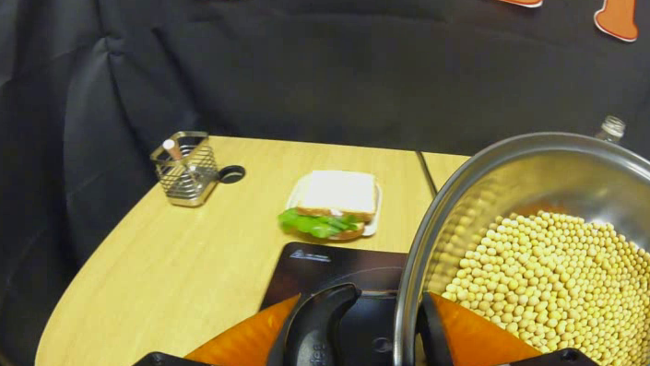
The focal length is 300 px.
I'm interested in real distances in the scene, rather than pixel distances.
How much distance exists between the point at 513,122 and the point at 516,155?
1.466ft

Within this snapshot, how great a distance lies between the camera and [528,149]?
151mm

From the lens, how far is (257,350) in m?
0.085

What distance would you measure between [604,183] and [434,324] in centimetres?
18.9

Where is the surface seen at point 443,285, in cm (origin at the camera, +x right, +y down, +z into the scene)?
(6.4, 6.6, 14.6)

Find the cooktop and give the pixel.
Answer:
[319, 270]

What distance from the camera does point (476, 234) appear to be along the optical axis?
0.540ft

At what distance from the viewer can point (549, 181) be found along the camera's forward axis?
16.8 cm

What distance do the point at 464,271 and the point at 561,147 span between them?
0.116 m

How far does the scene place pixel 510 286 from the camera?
132 mm

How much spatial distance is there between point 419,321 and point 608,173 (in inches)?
7.45

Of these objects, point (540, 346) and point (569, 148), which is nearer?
point (540, 346)

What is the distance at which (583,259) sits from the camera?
0.457 ft

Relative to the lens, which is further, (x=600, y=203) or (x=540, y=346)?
(x=600, y=203)

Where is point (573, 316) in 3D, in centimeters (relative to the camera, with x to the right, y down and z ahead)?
(14.4, 9.7, 11.2)

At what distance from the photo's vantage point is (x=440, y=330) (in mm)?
86

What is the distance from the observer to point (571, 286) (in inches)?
4.99
